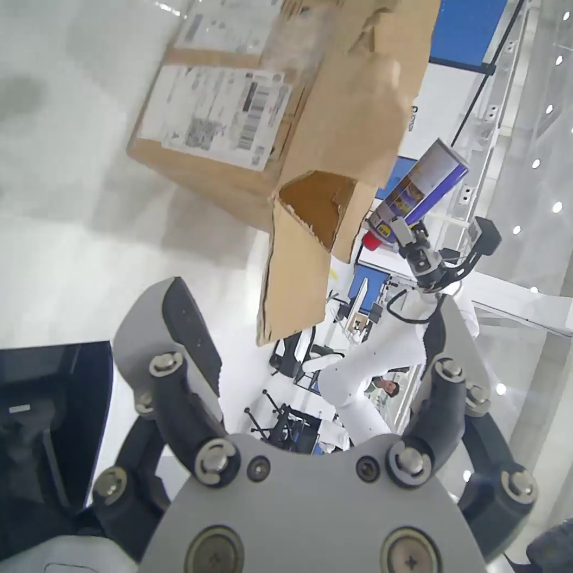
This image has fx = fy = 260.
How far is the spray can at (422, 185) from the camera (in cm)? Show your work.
Real size: about 19.2 cm
Edge pixels: (364, 245), (455, 152)
Size in the image = sqrt((455 - 364)^2 + (245 - 152)^2) = 130 px
Distance = focal length * real size / size in the image = 260 * 19.2 / 130 = 38.4 cm
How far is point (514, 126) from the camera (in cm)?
530.5
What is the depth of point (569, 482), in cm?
388.4
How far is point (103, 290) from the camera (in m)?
0.260
